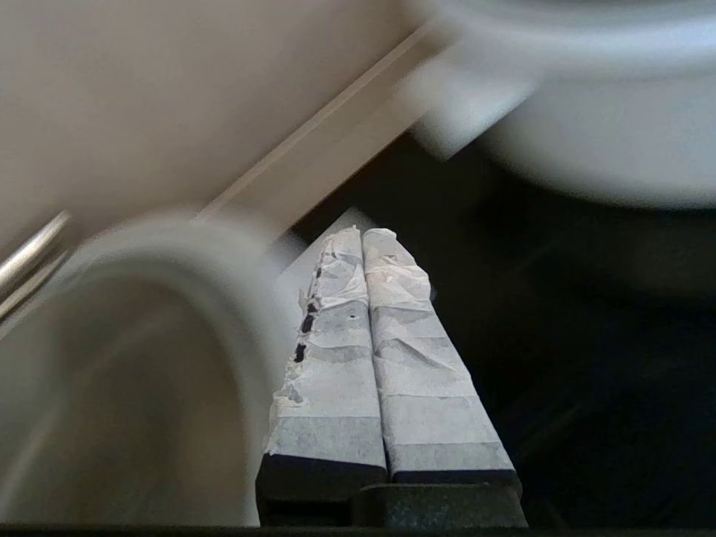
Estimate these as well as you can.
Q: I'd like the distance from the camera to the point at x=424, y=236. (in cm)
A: 37 centimeters.
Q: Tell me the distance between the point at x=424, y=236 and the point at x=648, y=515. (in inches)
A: 8 inches.
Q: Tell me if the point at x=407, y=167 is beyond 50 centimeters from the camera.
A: No.
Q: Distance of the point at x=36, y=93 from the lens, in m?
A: 0.32 meters.
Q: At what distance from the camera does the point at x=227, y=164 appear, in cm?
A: 43 centimeters.
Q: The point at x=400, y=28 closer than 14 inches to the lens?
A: No.
